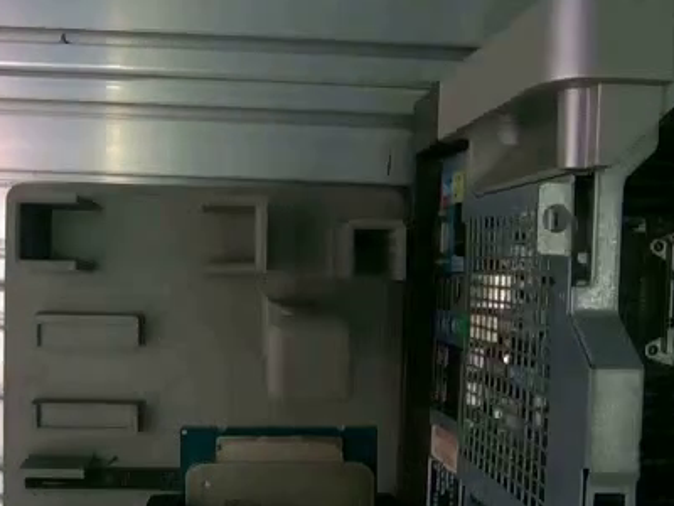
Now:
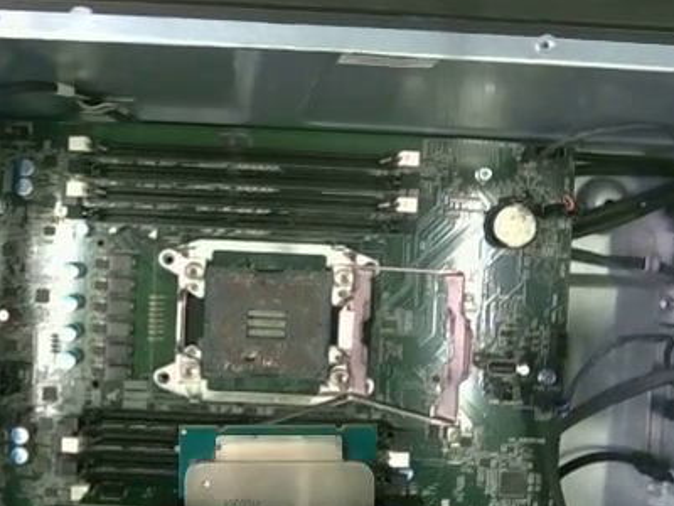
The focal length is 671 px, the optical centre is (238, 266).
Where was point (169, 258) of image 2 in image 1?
[659, 246]
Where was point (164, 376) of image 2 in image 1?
[654, 349]
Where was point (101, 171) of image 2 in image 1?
hidden
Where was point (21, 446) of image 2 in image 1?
hidden
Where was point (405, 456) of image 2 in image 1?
out of view
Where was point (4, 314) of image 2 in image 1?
hidden
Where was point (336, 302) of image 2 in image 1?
out of view
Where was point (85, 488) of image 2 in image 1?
hidden
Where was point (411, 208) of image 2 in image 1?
out of view
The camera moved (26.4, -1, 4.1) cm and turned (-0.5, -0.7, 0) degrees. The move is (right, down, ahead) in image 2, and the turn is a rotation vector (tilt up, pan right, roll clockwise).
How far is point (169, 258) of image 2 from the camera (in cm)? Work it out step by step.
In image 1: (659, 246)
Lens distortion: small
Without the rotation = (659, 246) rotated by (0.5, 0.7, 0) degrees = (671, 240)
Parallax in x = 671 - 169 = 502 px
Pixels from centre = 671 - 238 = 433 px
Depth = (focal length * move right - pixels from centre * move ahead) / parallax = (671 * 26.4 - 433 * 4.1) / 502 = (17714.4 - 1775.3) / 502 = 15939.1 / 502 = 31.8 cm
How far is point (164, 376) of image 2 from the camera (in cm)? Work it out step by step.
In image 1: (654, 349)
Lens distortion: small
Without the rotation = (654, 349) rotated by (0.5, 0.7, 0) degrees = (665, 344)
Parallax in x = 665 - 164 = 501 px
Pixels from centre = 665 - 238 = 427 px
Depth = (focal length * move right - pixels from centre * move ahead) / parallax = (671 * 26.4 - 427 * 4.1) / 501 = (17714.4 - 1750.7) / 501 = 15963.7 / 501 = 31.9 cm
